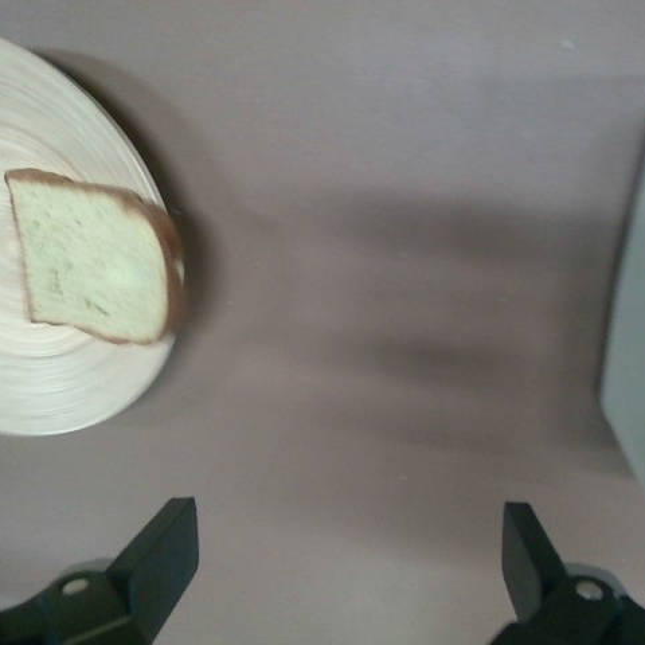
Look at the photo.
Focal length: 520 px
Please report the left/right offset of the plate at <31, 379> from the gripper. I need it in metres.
left by 0.284

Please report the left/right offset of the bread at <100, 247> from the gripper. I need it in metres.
left by 0.185

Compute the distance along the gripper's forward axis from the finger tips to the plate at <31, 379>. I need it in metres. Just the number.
0.266

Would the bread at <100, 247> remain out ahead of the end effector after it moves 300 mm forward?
No.

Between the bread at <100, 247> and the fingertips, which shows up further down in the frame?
The fingertips.

